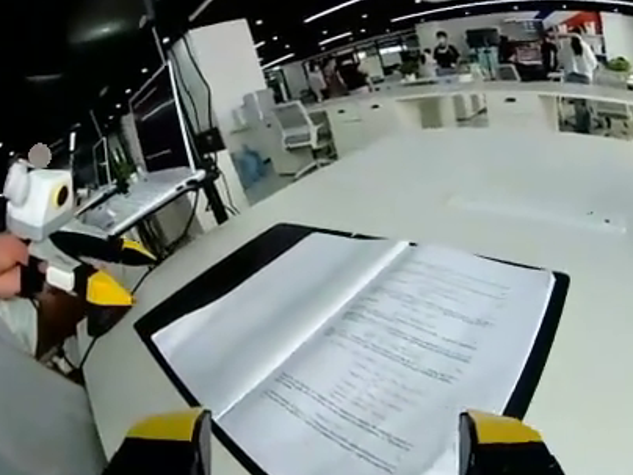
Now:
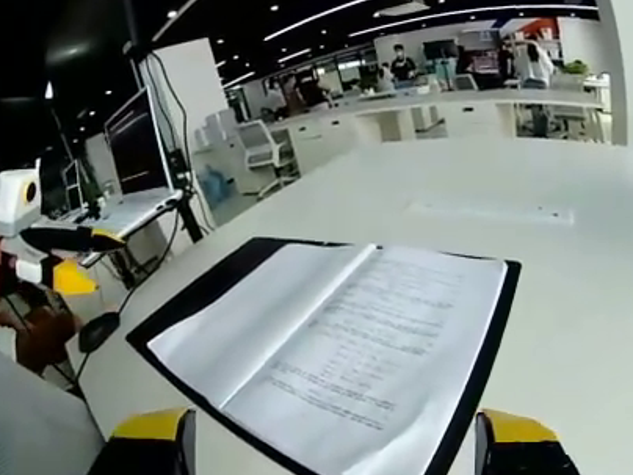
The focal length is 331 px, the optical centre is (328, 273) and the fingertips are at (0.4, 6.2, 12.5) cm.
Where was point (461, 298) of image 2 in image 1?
[502, 315]
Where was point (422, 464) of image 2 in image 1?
out of view
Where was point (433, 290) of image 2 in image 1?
[470, 303]
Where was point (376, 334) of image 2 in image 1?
[399, 353]
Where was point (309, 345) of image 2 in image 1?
[321, 358]
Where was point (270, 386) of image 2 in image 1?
[271, 403]
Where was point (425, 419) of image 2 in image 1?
[443, 465]
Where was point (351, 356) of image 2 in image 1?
[368, 377]
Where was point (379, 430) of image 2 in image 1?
[389, 473]
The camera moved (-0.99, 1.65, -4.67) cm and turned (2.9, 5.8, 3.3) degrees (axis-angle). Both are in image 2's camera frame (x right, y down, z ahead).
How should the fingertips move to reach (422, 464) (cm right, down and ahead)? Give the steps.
In image 1: out of view, so can't triangulate
Estimated depth ≈ 18.9 cm
Right of the camera ≈ 6.3 cm
Down from the camera ≈ 12.8 cm
Offset = (right, down, depth) - fingertips = (6.3, 12.8, 18.9) - (0.4, 6.2, 12.5) = (5.9, 6.6, 6.4) cm
If I closed now, would that point be between the fingertips? no
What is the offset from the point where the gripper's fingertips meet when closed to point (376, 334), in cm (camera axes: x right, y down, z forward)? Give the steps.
In image 1: (399, 353)
Lens distortion: small
Corrected for the turn = (399, 353) rotated by (-2.9, -5.8, -3.3) degrees = (370, 366)
Shift in y = 366 - 334 = 32 px
Pixels from centre = 366 - 273 = 93 px
Depth = (focal length · move down - pixels from centre · move ahead) / shift = (331 · 1.65 - 93 · (-4.67)) / 32 = (546.15 - (-434.31)) / 32 = 980.46 / 32 = 30.6 cm
Right of the camera ≈ 4.5 cm
Down from the camera ≈ 5.8 cm
Offset = (right, down, depth) - fingertips = (4.5, 5.8, 30.6) - (0.4, 6.2, 12.5) = (4.1, -0.4, 18.1) cm
If I closed now, would that point be between the fingertips? no
